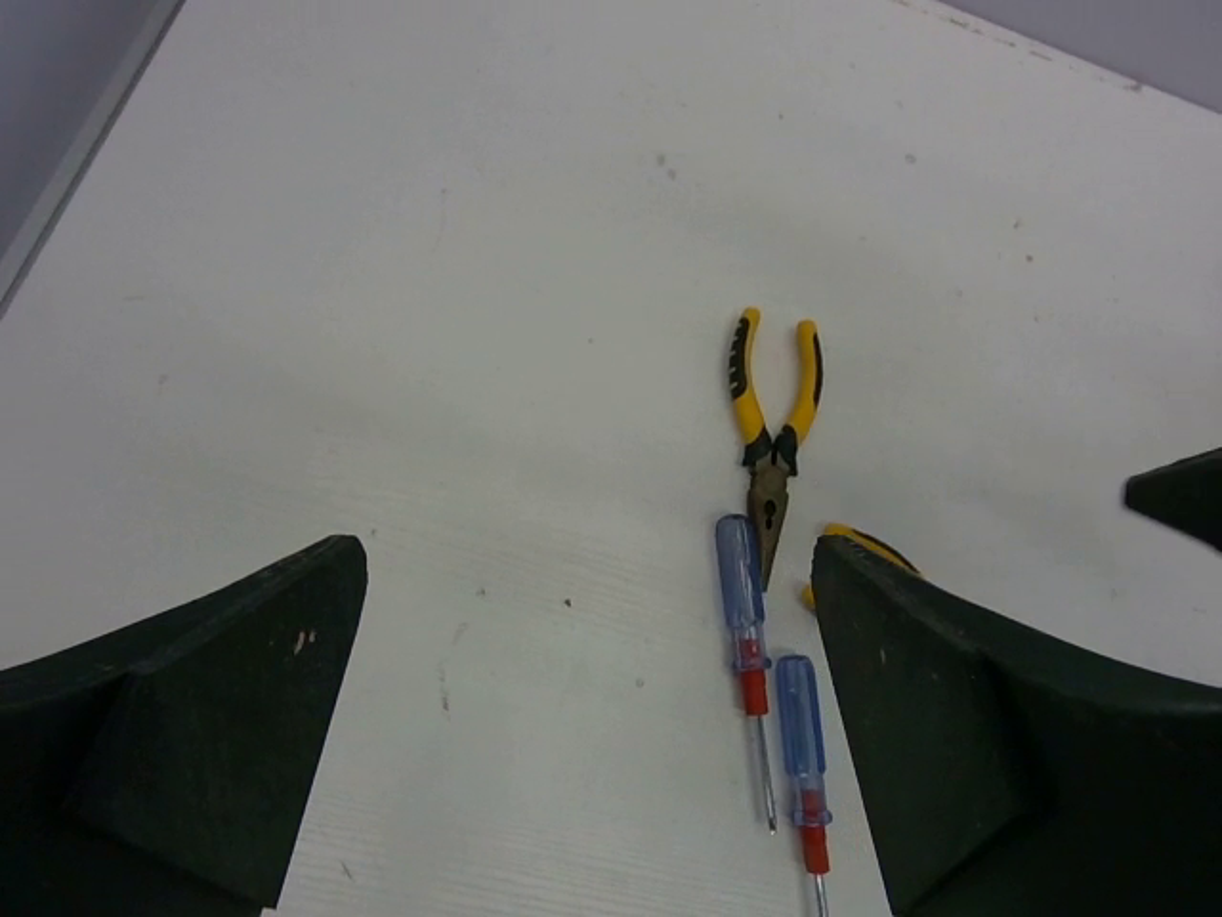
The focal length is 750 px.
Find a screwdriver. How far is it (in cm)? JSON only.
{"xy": [736, 533], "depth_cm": 39.2}
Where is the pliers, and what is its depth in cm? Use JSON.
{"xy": [770, 457], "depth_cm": 41.2}
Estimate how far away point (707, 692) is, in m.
0.379
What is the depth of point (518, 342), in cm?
41.1
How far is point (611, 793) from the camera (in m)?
0.357
